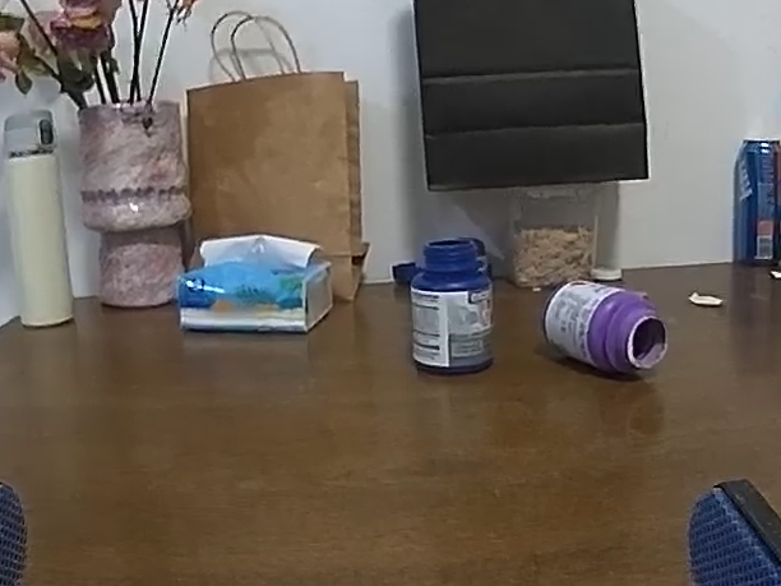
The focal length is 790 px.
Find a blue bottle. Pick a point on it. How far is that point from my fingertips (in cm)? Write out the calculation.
Where the fingertips would meet: pixel (355, 466), depth ≈ 13.1 cm
Blue bottle: pixel (448, 291), depth ≈ 61.3 cm
Forward = object depth - fingertip depth = 61.3 - 13.1 = 48.2 cm
Right of the fingertips ≈ 7.2 cm
Down from the fingertips ≈ -1.1 cm
Total distance = √(forward² + right² + down²) = √(48.2² + 7.2² + (-1.1)²) = 48.7 cm
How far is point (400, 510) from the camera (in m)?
0.401
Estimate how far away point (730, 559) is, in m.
0.092
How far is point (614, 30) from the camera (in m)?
0.850
